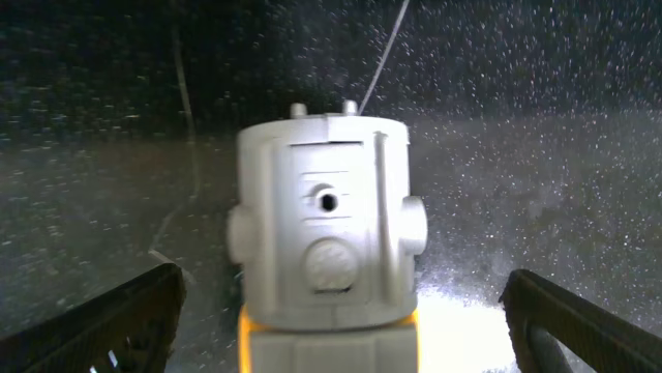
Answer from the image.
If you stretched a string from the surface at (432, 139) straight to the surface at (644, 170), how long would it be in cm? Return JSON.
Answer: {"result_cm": 10.1}
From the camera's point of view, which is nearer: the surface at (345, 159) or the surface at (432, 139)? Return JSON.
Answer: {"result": "surface at (345, 159)"}
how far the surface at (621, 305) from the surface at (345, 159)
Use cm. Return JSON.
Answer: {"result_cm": 15.9}
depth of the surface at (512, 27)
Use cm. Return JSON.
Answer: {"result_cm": 15.7}
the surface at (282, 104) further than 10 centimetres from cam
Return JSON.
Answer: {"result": true}
